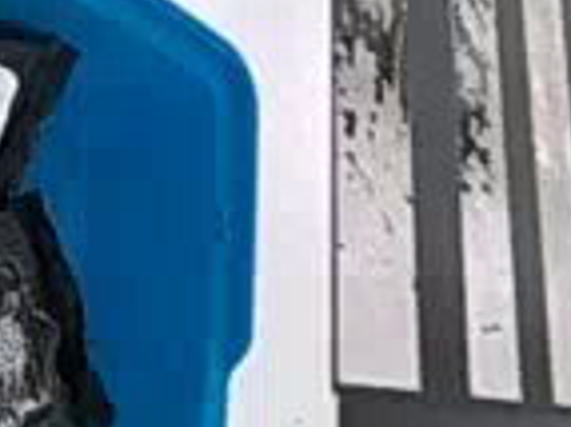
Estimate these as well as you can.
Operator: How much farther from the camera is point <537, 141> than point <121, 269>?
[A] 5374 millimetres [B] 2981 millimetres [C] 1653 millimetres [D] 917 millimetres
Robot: [B]
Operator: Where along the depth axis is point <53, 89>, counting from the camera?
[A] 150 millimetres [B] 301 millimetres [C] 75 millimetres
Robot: [B]
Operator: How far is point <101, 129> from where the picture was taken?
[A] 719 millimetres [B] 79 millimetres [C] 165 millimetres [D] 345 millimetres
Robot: [D]
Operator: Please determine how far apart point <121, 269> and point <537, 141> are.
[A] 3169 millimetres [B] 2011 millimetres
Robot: [A]
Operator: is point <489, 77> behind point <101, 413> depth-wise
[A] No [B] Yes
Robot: [B]
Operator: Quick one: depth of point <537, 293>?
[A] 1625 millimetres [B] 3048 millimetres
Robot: [B]
